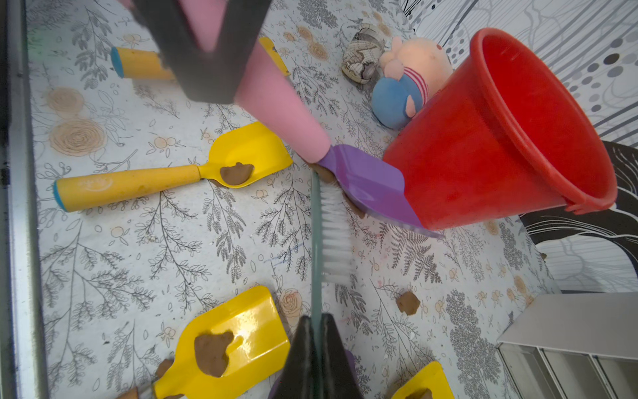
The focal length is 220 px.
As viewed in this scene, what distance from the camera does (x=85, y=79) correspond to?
234 mm

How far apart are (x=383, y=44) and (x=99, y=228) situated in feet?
1.640

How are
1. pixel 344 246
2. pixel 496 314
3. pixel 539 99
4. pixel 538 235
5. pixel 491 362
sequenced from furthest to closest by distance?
pixel 538 235 > pixel 496 314 > pixel 491 362 > pixel 539 99 > pixel 344 246

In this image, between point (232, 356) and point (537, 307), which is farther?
point (537, 307)

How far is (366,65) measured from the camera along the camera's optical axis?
386mm

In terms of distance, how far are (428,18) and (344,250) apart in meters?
0.738

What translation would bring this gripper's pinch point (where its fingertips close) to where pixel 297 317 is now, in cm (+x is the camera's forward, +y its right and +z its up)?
(14.1, -2.0, -6.5)

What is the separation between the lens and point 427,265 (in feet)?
1.089

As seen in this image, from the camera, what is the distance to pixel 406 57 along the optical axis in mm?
365

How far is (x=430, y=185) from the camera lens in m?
0.279

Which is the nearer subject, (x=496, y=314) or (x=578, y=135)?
(x=578, y=135)

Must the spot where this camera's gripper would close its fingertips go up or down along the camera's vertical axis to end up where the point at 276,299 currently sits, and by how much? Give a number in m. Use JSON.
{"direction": "down", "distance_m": 0.047}

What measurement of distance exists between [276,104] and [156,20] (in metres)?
0.043

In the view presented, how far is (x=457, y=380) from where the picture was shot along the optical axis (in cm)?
28.5

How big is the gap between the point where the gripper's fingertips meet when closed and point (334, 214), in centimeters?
5.2

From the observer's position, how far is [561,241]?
465mm

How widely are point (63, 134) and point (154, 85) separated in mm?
97

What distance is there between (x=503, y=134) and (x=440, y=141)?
0.198 ft

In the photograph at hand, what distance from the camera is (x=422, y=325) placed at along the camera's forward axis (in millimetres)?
294

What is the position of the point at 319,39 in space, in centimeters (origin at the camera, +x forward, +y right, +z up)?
(41.8, 0.7, 27.9)

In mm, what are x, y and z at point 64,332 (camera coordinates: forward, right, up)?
(167, -189, -93)

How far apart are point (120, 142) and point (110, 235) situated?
0.296ft

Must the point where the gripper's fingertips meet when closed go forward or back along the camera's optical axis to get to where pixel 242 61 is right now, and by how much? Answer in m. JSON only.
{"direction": "back", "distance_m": 0.023}

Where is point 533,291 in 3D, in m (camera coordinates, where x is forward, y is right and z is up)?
(0.414, 0.404, -0.158)

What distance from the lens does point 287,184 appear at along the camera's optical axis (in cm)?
28.7

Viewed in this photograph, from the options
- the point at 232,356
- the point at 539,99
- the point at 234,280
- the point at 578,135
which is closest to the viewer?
the point at 232,356

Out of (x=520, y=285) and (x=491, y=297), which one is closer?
(x=491, y=297)
